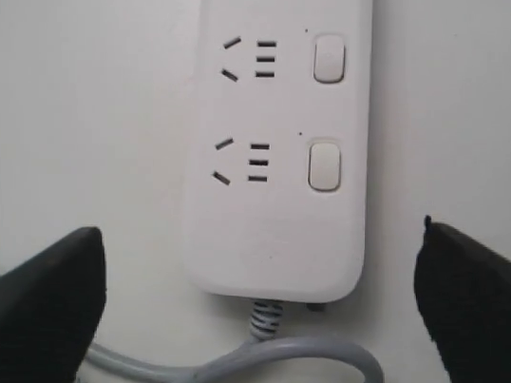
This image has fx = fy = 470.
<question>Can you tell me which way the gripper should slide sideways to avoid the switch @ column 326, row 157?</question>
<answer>left</answer>
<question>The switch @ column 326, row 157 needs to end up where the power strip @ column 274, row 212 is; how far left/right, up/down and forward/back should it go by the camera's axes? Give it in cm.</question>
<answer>left by 1.9 / down by 2.1 / back by 0.0</answer>
